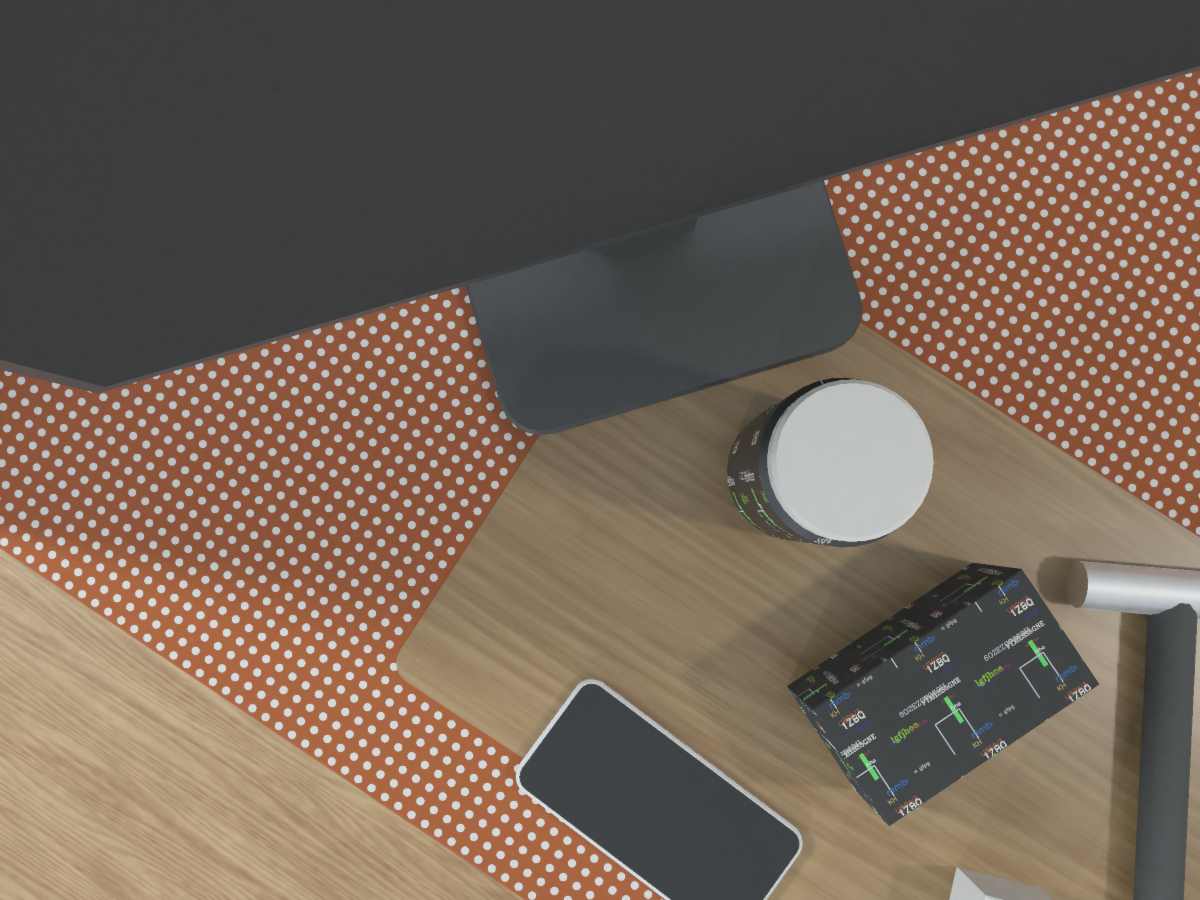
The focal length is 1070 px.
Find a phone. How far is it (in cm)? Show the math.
Location: (655, 802)
Endpoints: (618, 863), (700, 755)
Apparent size = √((700 − 618)² + (863 − 755)²) = 136 px
Real size ≈ 7.7 cm
Depth = focal length × real size / apparent size = 1070 × 7.7 / 136 = 60.6 cm
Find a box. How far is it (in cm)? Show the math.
Location: (942, 687)
Endpoints: (834, 758), (1050, 612)
Apparent size = √((1050 − 834)² + (758 − 612)²) = 261 px
Real size ≈ 13.4 cm
Depth = focal length × real size / apparent size = 1070 × 13.4 / 261 = 54.9 cm
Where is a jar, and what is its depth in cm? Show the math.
Location: (832, 464)
Endpoints: (830, 378), (830, 545)
Apparent size = 545 − 378 = 167 px
Real size ≈ 7.6 cm
Depth = focal length × real size / apparent size = 1070 × 7.6 / 167 = 48.7 cm
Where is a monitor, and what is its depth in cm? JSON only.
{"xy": [495, 165], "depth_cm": 39.2}
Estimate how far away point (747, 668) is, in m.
0.619
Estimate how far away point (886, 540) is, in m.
0.624
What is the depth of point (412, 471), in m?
0.627
